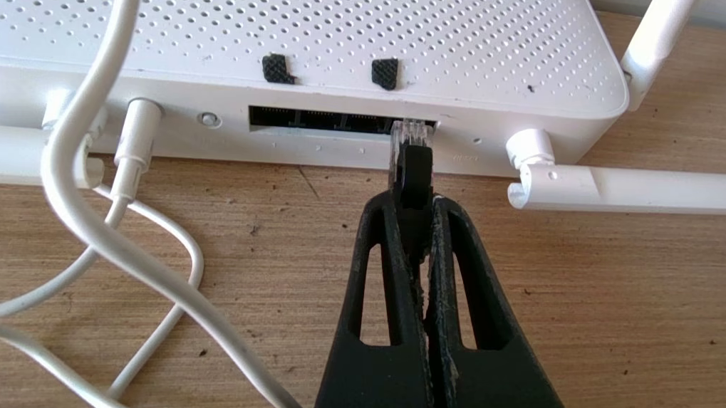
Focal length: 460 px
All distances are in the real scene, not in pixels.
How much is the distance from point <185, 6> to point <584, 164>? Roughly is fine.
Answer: Around 150 mm.
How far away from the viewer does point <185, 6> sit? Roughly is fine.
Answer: Around 136 mm.
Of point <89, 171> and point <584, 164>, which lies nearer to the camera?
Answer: Point <89, 171>.
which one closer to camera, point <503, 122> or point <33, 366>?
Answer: Point <33, 366>.
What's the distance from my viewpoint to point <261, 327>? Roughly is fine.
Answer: Around 125 mm.
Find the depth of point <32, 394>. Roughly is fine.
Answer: Around 108 mm.
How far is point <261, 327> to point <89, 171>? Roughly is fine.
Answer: Around 62 mm.
